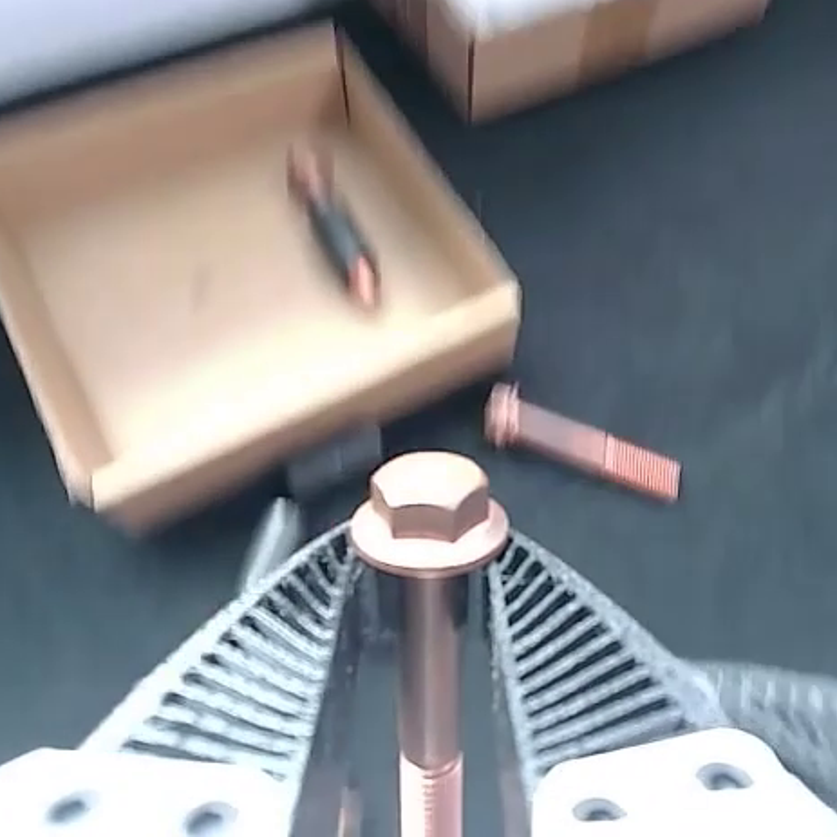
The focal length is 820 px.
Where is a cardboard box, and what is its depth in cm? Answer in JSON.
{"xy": [141, 295], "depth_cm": 32.0}
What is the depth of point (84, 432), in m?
0.279
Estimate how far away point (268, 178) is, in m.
0.352
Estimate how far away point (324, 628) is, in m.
0.100
